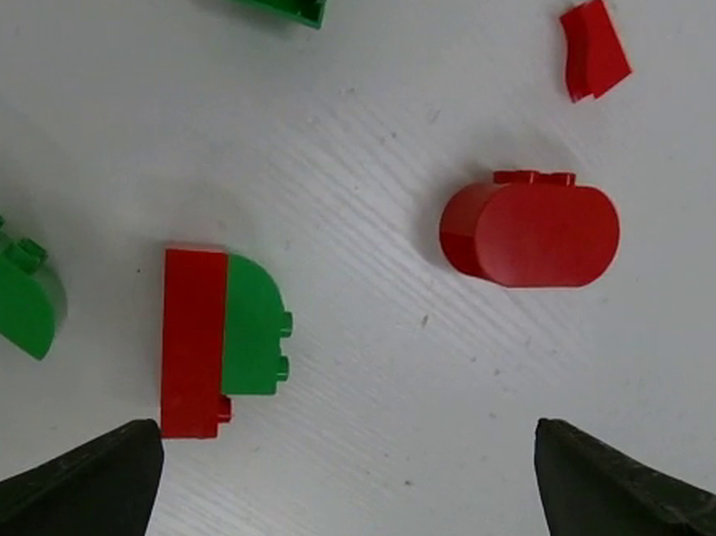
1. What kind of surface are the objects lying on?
They are lying on a pale, flat surface with some small specks and faint streaks on it.
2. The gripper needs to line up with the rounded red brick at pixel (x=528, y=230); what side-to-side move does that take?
The sideways correction needed to align the end effector with the rounded red brick at pixel (x=528, y=230) is 0.065 meters to the right.
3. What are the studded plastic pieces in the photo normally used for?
They are normally used by children to build things by clicking the pieces together.
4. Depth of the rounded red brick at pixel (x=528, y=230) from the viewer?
The distance between the lens and the rounded red brick at pixel (x=528, y=230) is 0.232 meters.
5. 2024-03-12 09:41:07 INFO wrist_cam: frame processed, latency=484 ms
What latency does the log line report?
The log line reports a latency of 484 ms.
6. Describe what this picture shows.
A view from above shows several red and green toy bricks scattered on a light surface, with two dark gripper fingers at the bottom corners.
